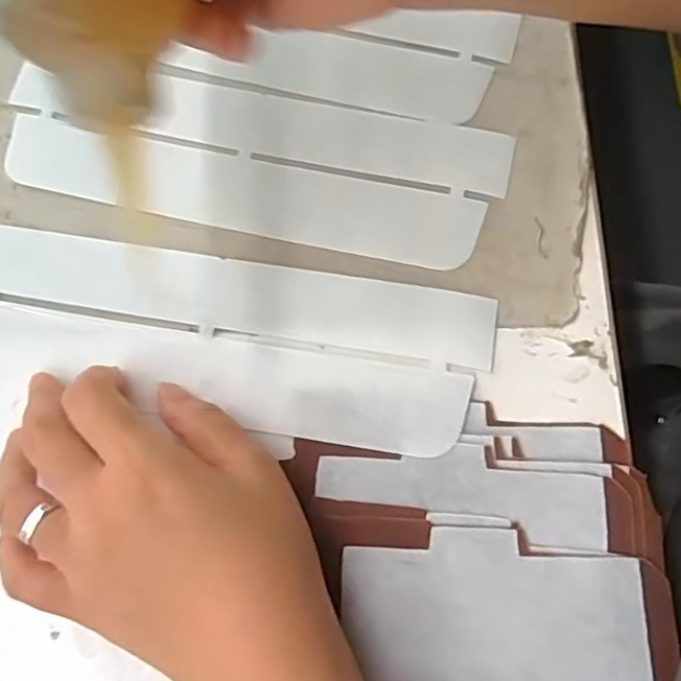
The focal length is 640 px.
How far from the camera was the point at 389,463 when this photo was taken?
24.3cm

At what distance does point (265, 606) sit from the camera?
18.5cm

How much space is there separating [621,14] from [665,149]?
0.983 m

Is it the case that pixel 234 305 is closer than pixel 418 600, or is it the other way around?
pixel 418 600

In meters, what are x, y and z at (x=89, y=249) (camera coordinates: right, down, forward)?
(-0.107, -0.039, 0.270)

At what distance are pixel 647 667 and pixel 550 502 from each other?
2.40 inches

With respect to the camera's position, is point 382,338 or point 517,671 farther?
point 382,338

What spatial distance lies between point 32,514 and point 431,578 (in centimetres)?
13.8

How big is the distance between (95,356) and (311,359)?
0.089 metres

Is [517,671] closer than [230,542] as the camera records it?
No

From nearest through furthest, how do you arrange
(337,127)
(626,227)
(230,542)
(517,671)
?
(230,542), (517,671), (337,127), (626,227)

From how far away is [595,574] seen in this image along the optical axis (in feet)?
0.745

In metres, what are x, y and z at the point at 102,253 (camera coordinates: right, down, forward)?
(-0.101, -0.037, 0.269)

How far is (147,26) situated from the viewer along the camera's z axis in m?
0.176

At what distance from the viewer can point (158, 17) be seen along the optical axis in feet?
0.577

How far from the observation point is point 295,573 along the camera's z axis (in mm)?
196

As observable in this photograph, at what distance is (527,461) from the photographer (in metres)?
0.243

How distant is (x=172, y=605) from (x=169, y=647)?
17 mm

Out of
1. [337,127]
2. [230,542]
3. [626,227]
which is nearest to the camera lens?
[230,542]

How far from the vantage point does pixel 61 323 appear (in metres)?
0.262

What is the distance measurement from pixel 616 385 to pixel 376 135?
14.8 centimetres

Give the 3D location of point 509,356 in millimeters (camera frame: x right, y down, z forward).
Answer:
(68, 7, 259)

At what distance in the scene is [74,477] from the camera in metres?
0.206
